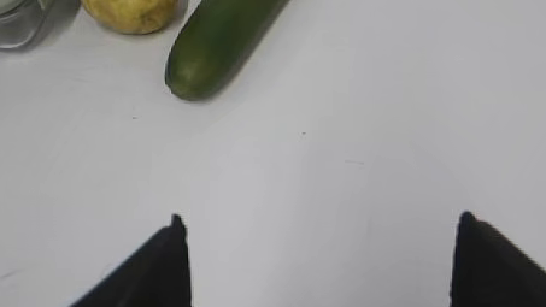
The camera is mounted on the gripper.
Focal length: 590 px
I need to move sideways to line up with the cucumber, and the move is 5.8 cm to the left.
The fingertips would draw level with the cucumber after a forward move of 31.0 cm.
